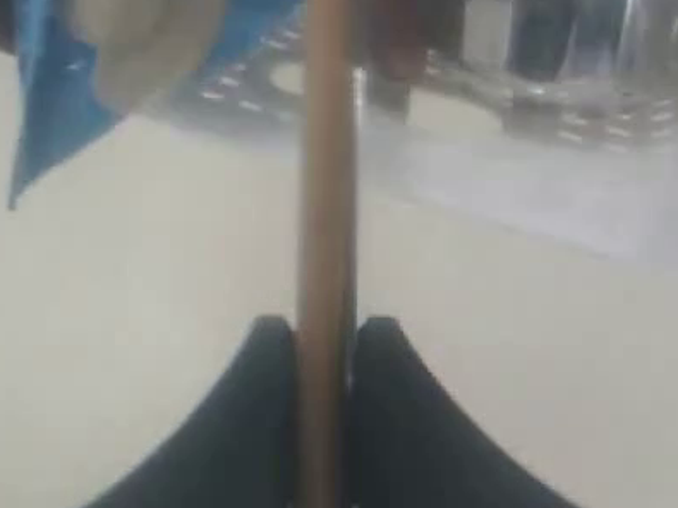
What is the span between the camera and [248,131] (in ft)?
0.95

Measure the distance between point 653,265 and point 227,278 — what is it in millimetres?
156

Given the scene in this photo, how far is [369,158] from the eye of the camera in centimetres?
27.4

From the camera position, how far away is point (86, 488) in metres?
0.44

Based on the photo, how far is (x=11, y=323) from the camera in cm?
39.9

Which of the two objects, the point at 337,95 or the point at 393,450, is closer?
the point at 393,450

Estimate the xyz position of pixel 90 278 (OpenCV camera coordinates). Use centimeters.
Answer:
(-10.6, 1.0, 36.1)

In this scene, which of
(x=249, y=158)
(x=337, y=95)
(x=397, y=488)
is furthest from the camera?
(x=249, y=158)

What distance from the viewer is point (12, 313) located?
39.5 centimetres

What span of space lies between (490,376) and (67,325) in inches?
7.59

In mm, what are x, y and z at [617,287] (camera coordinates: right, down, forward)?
(85, 10, 262)

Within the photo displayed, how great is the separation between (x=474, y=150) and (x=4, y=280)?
236 mm

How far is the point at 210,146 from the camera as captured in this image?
30.0 cm

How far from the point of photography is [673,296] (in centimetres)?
25.5

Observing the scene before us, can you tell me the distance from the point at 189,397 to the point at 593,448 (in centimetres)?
16.9

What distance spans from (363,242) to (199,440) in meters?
0.21

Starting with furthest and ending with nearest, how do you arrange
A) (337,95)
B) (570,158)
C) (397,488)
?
(570,158)
(337,95)
(397,488)

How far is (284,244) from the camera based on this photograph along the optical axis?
0.31 meters

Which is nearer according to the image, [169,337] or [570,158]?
[570,158]

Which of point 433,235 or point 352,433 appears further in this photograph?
point 433,235

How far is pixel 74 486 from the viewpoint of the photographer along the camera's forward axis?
0.44 m

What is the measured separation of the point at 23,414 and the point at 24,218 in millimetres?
120

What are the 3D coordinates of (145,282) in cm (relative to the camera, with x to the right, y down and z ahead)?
(-8.0, 1.1, 34.9)
